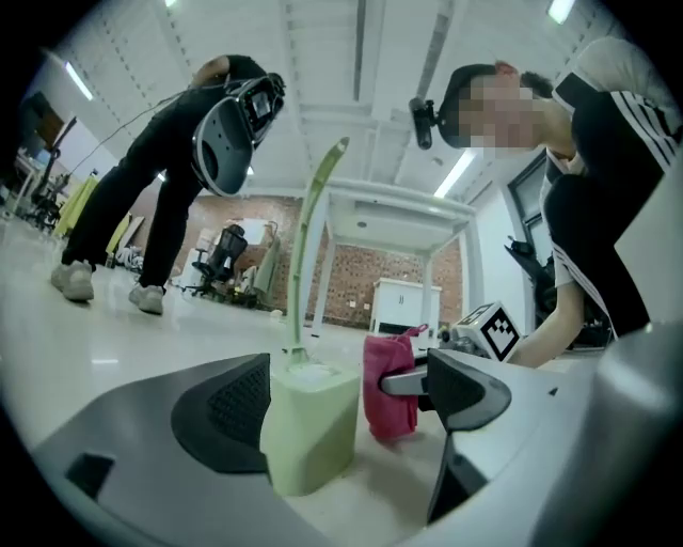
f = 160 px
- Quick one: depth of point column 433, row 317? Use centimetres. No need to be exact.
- 238cm
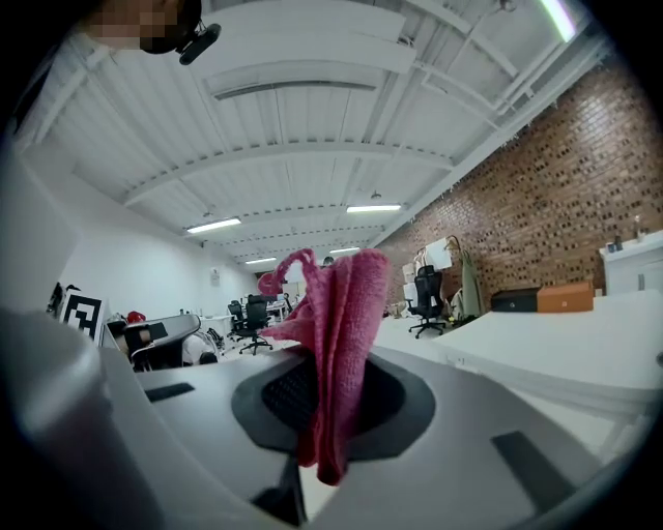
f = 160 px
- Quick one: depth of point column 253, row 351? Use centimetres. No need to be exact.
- 273cm
